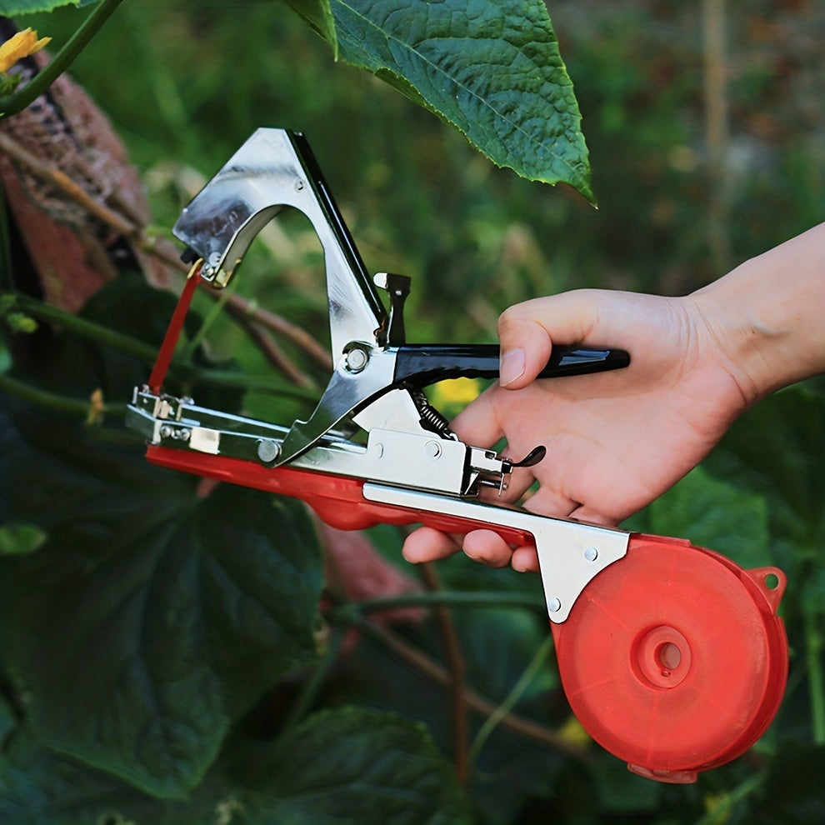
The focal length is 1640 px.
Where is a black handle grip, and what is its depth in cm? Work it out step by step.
Location: (488, 362)
Endpoints: (395, 364), (628, 359)
Apparent span = sqrt((628 - 395)**2 + (364 - 359)**2) = 233 px
True span ~ 9.3 cm
Depth = focal length * true span / apparent span = 1640 * 9.3 / 233 = 65.5 cm
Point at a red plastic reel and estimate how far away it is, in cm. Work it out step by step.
Location: (675, 657)
Endpoints: (643, 775), (705, 550)
Apparent span = sqrt((705 - 643)**2 + (775 - 550)**2) = 233 px
True span ~ 8.8 cm
Depth = focal length * true span / apparent span = 1640 * 8.8 / 233 = 61.9 cm
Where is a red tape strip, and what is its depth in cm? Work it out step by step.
Location: (174, 332)
Endpoints: (152, 392), (199, 263)
Apparent span = sqrt((199 - 152)**2 + (392 - 263)**2) = 137 px
True span ~ 5.9 cm
Depth = focal length * true span / apparent span = 1640 * 5.9 / 137 = 70.6 cm
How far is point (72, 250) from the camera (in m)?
0.859
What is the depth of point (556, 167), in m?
0.641
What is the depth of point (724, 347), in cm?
71.1
